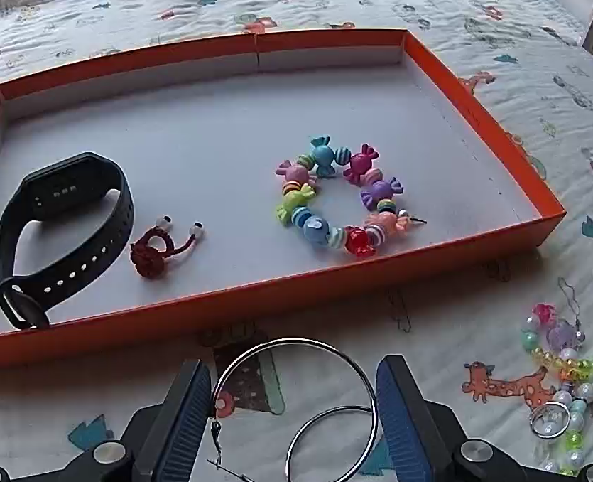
(1) Guess how far the spot at pixel 434,234 is from the lens. Measure in millimeters. Roughly is fine. Number only.
Solution: 214
(2) What is the distance between the camera and the spot at pixel 415,95 in millimeters? Roughly is fine. Number only.
Solution: 290
(3) Depth of the spot at pixel 290,271 from the viewer in millimeters? Roughly is fine. Number only.
Solution: 194
(4) How much is the distance from the spot at pixel 101,340 to the spot at pixel 7,170 in millimeters? Roughly is fine. Number only.
Solution: 144
(5) Is the spot at pixel 7,170 farther from the camera than the spot at pixel 263,30, or is it the other way around?
Solution: spot at pixel 263,30
(6) hey which is further back, the spot at pixel 101,340 or the spot at pixel 415,243
Solution: spot at pixel 415,243
